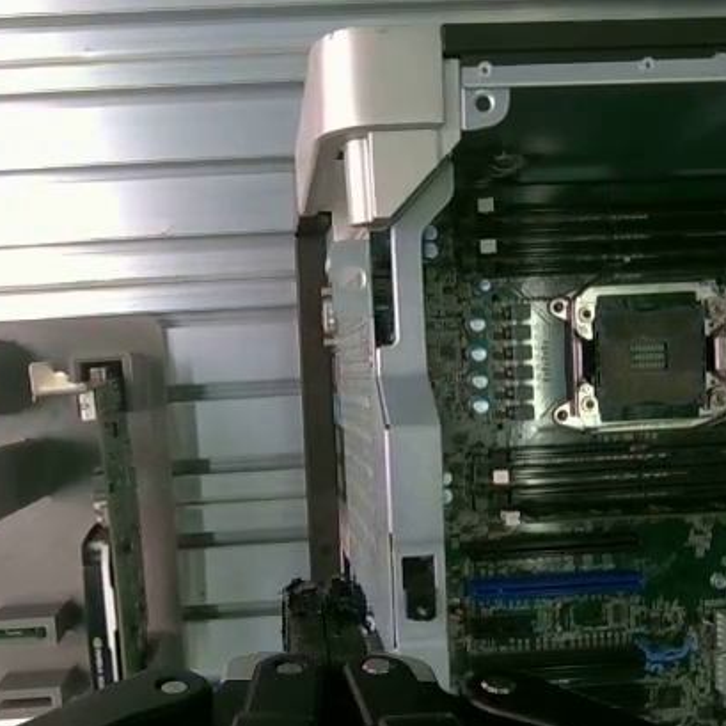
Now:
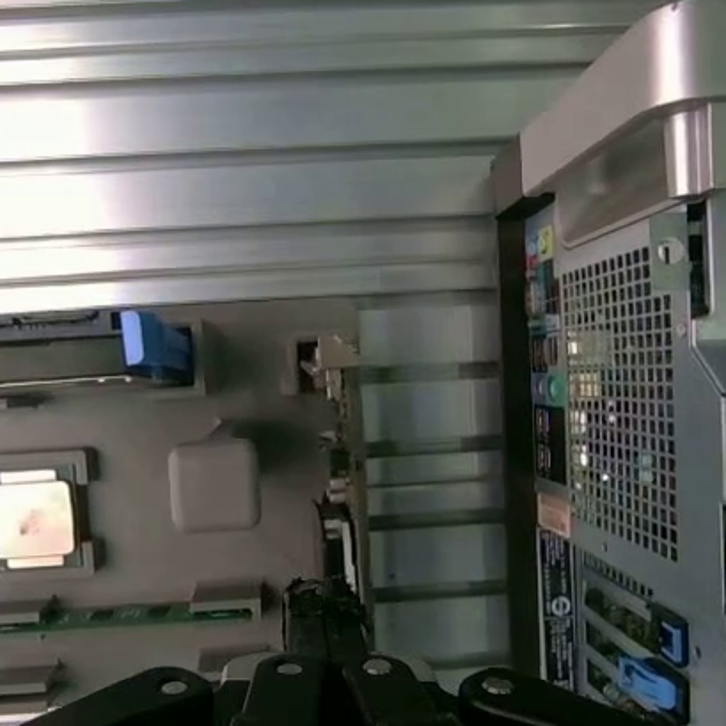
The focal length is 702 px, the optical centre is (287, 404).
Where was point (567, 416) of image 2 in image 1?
[344, 437]
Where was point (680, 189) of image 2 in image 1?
[355, 217]
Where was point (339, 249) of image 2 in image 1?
[145, 267]
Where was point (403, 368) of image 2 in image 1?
[214, 385]
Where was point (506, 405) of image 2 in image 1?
[306, 424]
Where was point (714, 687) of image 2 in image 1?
hidden
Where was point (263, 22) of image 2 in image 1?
[67, 39]
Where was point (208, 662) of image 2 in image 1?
[12, 680]
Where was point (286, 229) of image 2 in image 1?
[92, 247]
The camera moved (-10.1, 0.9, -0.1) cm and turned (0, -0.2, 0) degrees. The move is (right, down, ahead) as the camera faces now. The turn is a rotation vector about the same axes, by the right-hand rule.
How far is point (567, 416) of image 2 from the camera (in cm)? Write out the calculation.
In image 1: (344, 437)
Lens distortion: small
Without the rotation = (344, 437) rotated by (0, 0.2, 0) degrees = (346, 437)
Parallax in x = 346 − 567 = -221 px
Pixels from centre = 346 − 287 = 59 px
Depth = (focal length × move right − pixels from centre × move ahead) / parallax = (702 × (-10.1) − 59 × (-0.1)) / (-221) = (-7090.2 − (-5.9)) / (-221) = -7084.3 / (-221) = 32.1 cm
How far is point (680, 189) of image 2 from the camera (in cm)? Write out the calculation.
In image 1: (355, 217)
Lens distortion: small
Without the rotation = (355, 217) rotated by (0, 0.2, 0) degrees = (357, 217)
Parallax in x = 357 − 680 = -323 px
Pixels from centre = 357 − 287 = 70 px
Depth = (focal length × move right − pixels from centre × move ahead) / parallax = (702 × (-10.1) − 70 × (-0.1)) / (-323) = (-7090.2 − (-7)) / (-323) = -7083.2 / (-323) = 21.9 cm
